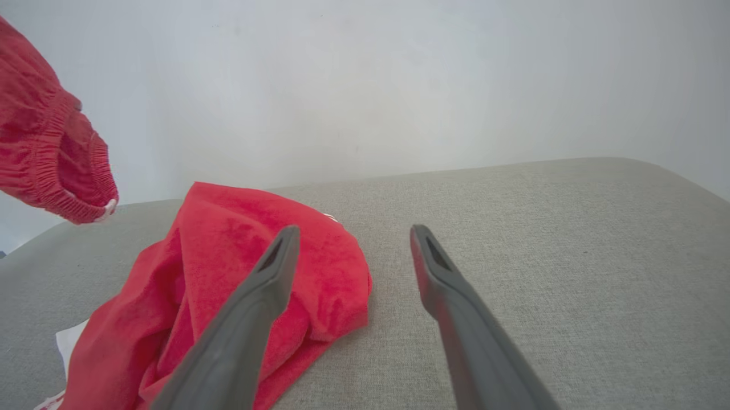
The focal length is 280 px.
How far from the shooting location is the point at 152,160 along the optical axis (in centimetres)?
61.7

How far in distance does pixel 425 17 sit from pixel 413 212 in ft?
1.10

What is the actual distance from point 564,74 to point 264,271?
57.4cm

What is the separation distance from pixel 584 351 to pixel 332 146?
0.49 metres

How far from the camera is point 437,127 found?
0.52 m

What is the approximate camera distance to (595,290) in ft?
0.65

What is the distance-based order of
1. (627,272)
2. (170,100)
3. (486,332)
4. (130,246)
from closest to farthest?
(486,332), (627,272), (130,246), (170,100)

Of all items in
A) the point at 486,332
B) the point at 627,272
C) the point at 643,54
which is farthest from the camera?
the point at 643,54

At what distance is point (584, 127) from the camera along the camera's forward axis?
1.626ft

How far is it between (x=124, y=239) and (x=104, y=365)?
272 millimetres

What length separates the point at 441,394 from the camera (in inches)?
6.23

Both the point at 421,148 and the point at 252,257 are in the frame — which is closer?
the point at 252,257

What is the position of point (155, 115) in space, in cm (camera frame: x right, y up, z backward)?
(-43.4, 18.3, -56.4)

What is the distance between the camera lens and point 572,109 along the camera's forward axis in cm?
48.2

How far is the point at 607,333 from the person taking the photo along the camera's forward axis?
0.17m

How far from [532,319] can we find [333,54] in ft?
1.56

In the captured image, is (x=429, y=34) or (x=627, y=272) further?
(x=429, y=34)

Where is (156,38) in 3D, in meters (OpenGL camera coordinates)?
(-0.382, 0.304, -0.491)

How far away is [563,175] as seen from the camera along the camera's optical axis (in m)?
0.35

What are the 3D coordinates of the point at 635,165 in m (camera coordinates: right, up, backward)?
(0.367, 0.052, -0.365)

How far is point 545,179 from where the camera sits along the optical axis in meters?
0.34

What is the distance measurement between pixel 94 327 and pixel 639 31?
2.440 feet
